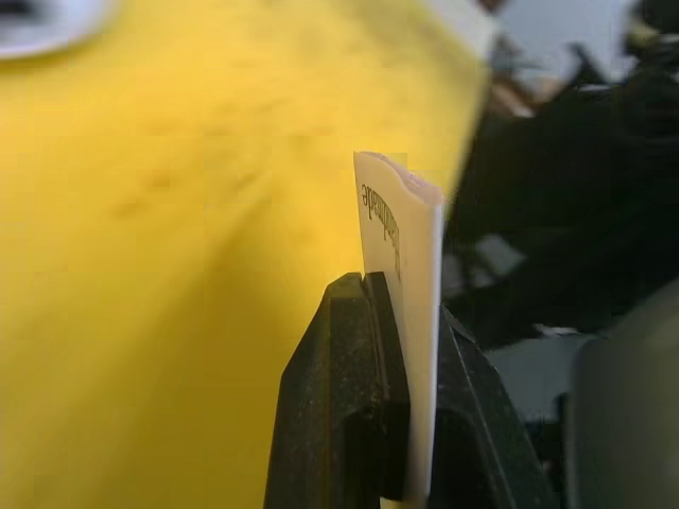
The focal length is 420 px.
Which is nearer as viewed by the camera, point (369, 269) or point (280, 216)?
point (369, 269)

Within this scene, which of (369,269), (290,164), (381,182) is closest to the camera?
(381,182)

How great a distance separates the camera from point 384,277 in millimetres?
79

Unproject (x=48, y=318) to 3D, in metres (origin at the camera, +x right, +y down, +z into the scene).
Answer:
(-0.072, 0.015, 0.103)

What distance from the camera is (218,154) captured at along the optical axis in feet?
0.526

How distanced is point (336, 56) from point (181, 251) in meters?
0.185

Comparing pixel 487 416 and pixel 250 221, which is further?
pixel 250 221

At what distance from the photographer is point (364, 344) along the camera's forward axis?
0.067 meters

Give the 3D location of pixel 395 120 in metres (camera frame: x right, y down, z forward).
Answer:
(0.036, -0.089, 0.267)

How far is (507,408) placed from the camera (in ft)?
0.200

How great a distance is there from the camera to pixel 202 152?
0.512 ft

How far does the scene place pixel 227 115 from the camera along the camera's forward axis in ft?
0.570

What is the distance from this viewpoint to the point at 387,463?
60mm

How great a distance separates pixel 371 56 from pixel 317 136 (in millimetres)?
120

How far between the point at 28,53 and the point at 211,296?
3.70 inches

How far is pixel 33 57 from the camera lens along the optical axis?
0.134m

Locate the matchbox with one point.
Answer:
[407,244]
